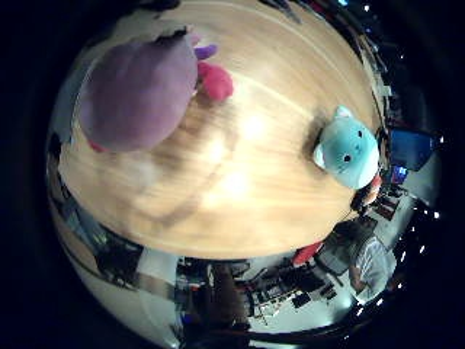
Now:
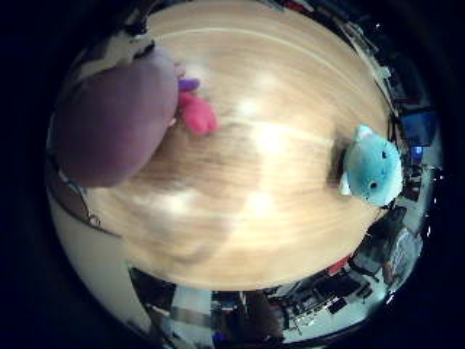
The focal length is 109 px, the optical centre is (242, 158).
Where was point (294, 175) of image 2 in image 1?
[271, 132]
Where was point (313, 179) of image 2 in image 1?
[290, 144]
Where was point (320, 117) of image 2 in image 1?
[305, 92]
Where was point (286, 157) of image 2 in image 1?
[267, 114]
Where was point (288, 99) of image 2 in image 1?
[279, 68]
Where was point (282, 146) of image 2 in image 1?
[265, 103]
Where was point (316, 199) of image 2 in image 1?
[289, 164]
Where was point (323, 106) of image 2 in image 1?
[309, 85]
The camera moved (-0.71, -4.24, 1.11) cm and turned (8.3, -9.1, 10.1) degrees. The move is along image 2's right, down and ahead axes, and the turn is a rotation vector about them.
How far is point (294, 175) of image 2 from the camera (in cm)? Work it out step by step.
Same point in image 1: (271, 132)
Lens distortion: small
Corrected for the turn = (271, 132) rotated by (-8.3, 9.1, -10.1) degrees = (285, 141)
Disparity in y = 141 - 175 = -34 px
Pixels from centre = 141 - 158 = -17 px
Depth = (focal length * move down - pixels from centre * move ahead) / disparity = (109 * (-4.24) - (-17) * 1.11) / (-34) = (-462.16 - (-18.87)) / (-34) = -443.29 / (-34) = 13.0 cm
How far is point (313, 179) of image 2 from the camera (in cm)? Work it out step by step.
Same point in image 1: (290, 144)
Lens distortion: too large to triangulate
Depth by eye: about 12.7 cm
